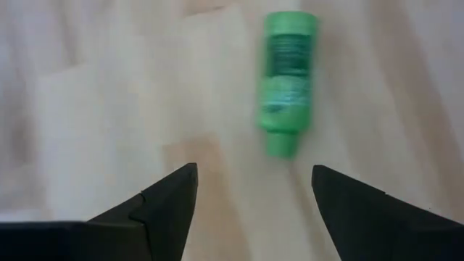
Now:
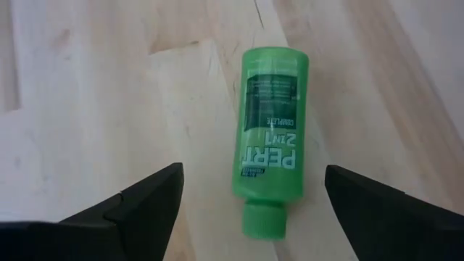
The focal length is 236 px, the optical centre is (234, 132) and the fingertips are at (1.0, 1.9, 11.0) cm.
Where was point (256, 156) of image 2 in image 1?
[276, 97]
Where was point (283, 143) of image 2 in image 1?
[297, 87]
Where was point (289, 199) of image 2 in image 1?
[300, 128]
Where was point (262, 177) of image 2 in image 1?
[279, 112]
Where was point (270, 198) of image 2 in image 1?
[286, 128]
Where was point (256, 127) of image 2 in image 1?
[276, 75]
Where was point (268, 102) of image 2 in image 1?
[285, 56]
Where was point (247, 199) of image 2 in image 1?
[268, 129]
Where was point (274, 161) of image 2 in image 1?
[289, 100]
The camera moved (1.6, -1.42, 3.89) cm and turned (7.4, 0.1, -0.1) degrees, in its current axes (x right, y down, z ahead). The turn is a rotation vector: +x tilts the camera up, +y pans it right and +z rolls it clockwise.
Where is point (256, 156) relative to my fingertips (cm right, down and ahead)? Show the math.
Match in image 1: (276, 97)
Lens distortion: small
With the camera's turn undone = (276, 97) rotated by (-7.4, -0.1, 0.1) degrees = (275, 128)
Parallax in y = 128 − 156 = -28 px
Pixels from centre = 128 − 132 = -4 px
Depth = (focal length × move down − pixels from centre × move ahead) ÷ parallax = (236 × (-1.42) − (-4) × 3.89) ÷ (-28) = (-335.12 − (-15.56)) ÷ (-28) = -319.56 ÷ (-28) = 11.4 cm
Right of the camera = (x − centre x) × depth ÷ focal length = (256 − 234) × 11.4 ÷ 236 = 1.1 cm
Down from the camera = (y − centre y) × depth ÷ focal length = (156 − 132) × 11.4 ÷ 236 = 1.2 cm
Offset = (right, down, depth) − fingertips = (1.1, 1.2, 11.4) − (1.0, 1.9, 11.0) = (0.1, -0.7, 0.4) cm
Is that point where the fingertips would close? maybe
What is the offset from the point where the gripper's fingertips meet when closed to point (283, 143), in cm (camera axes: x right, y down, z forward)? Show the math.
Match in image 1: (297, 87)
Lens distortion: small
With the camera's turn undone = (297, 87) rotated by (-7.4, -0.1, 0.1) degrees = (296, 118)
Parallax in y = 118 − 143 = -25 px
Pixels from centre = 118 − 132 = -14 px
Depth = (focal length × move down − pixels from centre × move ahead) ÷ parallax = (236 × (-1.42) − (-14) × 3.89) ÷ (-25) = (-335.12 − (-54.46)) ÷ (-25) = -280.66 ÷ (-25) = 11.2 cm
Right of the camera = (x − centre x) × depth ÷ focal length = (283 − 234) × 11.2 ÷ 236 = 2.3 cm
Down from the camera = (y − centre y) × depth ÷ focal length = (143 − 132) × 11.2 ÷ 236 = 0.5 cm
Offset = (right, down, depth) − fingertips = (2.3, 0.5, 11.2) − (1.0, 1.9, 11.0) = (1.3, -1.4, 0.2) cm
Is that point where the fingertips would close? maybe
